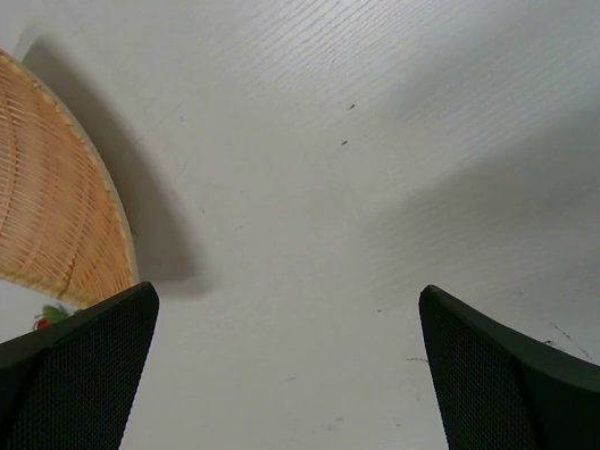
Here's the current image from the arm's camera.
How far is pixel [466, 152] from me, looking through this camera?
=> Its depth is about 24.3cm.
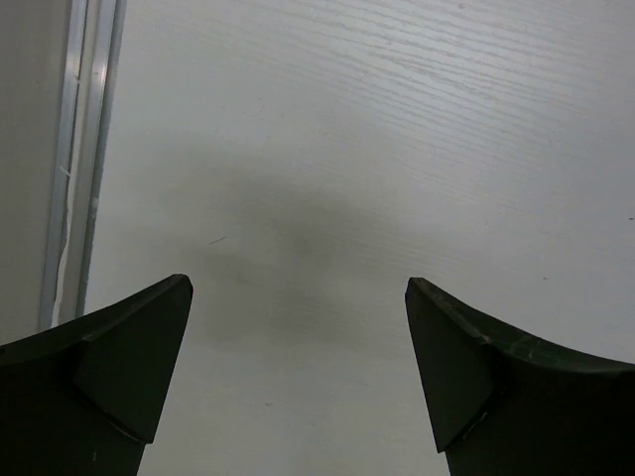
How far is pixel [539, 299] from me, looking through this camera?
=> Its depth is about 26.0cm.
